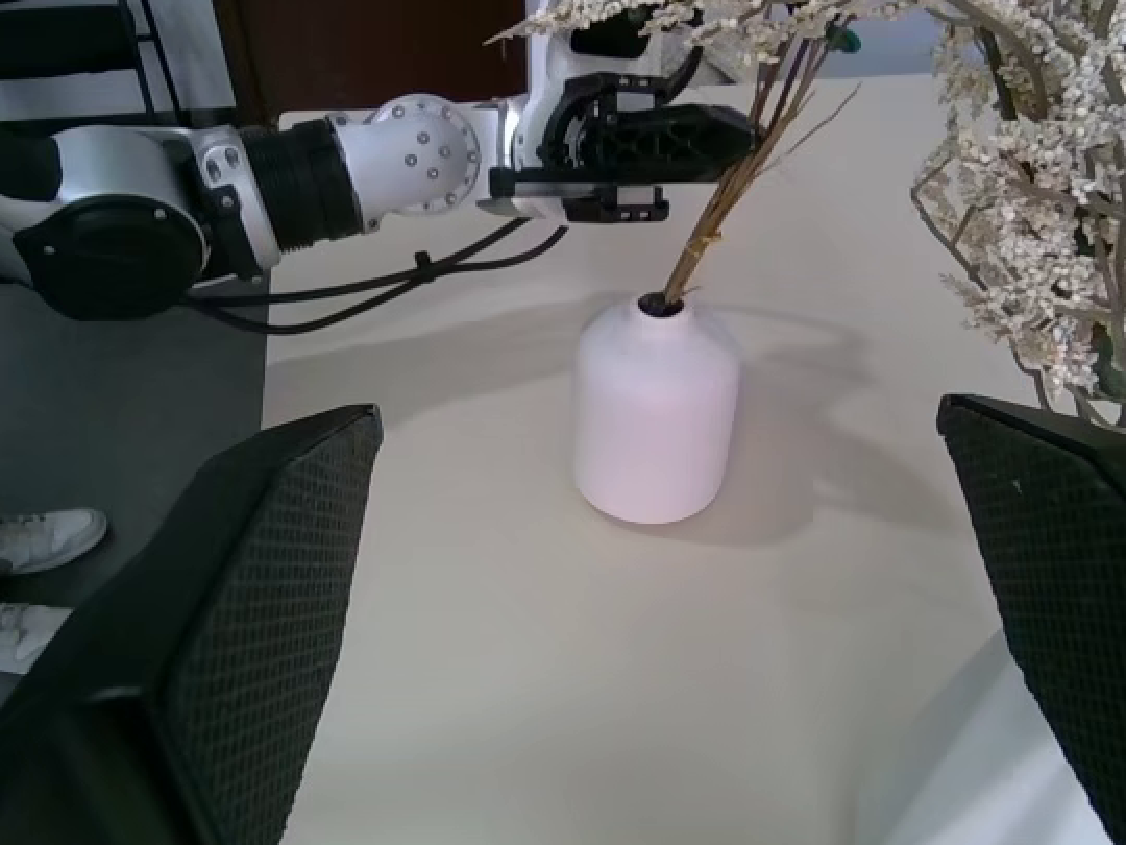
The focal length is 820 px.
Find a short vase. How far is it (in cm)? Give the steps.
Position in the image: (653, 405)
Endpoints: (655, 522), (660, 293)
Span in pixels = sqrt((660 - 655)^2 + (522 - 293)^2) = 229 px
Physical span: about 10.6 cm
Depth = focal length * physical span / span in pixels = 820 * 10.6 / 229 = 38.0 cm
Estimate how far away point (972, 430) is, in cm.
9.7
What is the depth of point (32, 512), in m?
1.222
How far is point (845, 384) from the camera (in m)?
0.477
